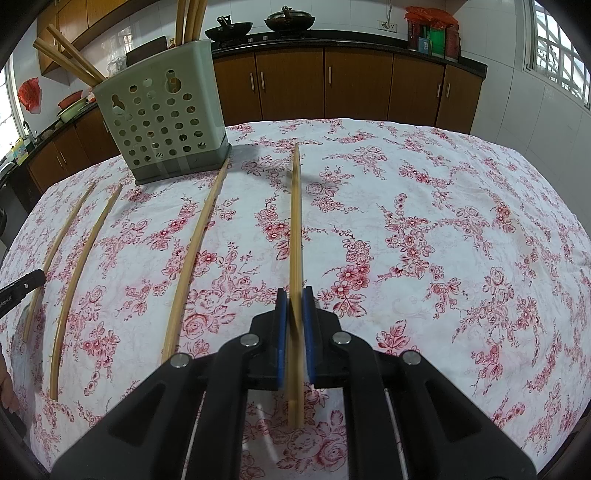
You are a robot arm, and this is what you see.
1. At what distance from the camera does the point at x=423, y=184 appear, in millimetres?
About 204 mm
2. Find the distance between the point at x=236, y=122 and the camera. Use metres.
About 1.243 m
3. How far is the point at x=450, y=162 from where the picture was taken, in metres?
About 0.238 m
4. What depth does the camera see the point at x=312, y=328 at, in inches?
About 3.5 in
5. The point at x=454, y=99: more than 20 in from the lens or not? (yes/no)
Yes
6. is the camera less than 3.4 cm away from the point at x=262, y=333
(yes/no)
No
